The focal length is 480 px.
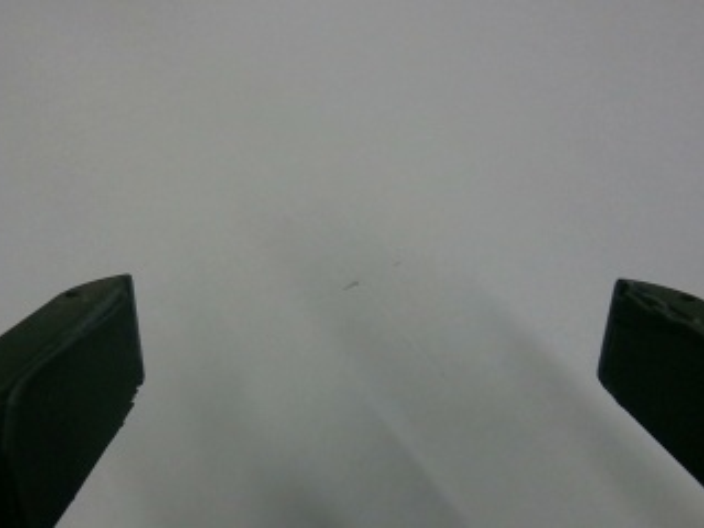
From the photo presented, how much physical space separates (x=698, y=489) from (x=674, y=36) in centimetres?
25.2

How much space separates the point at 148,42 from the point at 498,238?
19.2cm

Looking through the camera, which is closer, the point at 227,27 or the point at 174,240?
the point at 174,240

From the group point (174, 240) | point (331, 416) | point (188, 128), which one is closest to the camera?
point (331, 416)

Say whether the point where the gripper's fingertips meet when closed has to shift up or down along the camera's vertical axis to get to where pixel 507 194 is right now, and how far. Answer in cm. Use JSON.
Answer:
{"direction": "up", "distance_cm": 3.7}

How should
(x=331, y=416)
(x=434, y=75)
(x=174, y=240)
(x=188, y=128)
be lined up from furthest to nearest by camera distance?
1. (x=434, y=75)
2. (x=188, y=128)
3. (x=174, y=240)
4. (x=331, y=416)

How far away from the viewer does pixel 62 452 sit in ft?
0.209

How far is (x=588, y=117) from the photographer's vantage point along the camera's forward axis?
0.230m

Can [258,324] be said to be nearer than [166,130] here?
Yes

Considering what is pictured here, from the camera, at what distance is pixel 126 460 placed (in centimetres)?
12.8

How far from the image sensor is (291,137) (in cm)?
20.4

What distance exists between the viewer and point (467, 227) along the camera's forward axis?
0.610ft

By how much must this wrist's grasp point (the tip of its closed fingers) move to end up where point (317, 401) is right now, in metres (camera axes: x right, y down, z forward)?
(-0.014, 0.033, 0.031)

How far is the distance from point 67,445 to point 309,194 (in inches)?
5.31

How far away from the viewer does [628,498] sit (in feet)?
0.453

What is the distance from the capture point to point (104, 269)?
0.524 ft

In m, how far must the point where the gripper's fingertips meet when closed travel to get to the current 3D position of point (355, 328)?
0.047

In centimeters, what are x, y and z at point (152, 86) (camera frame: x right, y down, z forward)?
(-9.1, -8.1, 21.3)

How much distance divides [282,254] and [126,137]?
0.290 ft

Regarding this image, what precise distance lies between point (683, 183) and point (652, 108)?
0.050 meters

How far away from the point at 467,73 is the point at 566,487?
18.9cm

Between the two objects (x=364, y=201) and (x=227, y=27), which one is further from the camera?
(x=227, y=27)

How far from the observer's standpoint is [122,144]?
0.630 ft

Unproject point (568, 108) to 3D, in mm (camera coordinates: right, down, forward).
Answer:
(103, -74, 232)

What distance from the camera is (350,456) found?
13.6 cm

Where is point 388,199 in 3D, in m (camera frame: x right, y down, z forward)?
(0.014, -0.026, 0.190)

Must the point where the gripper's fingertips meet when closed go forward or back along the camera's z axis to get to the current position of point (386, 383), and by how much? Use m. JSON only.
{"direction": "forward", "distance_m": 0.036}
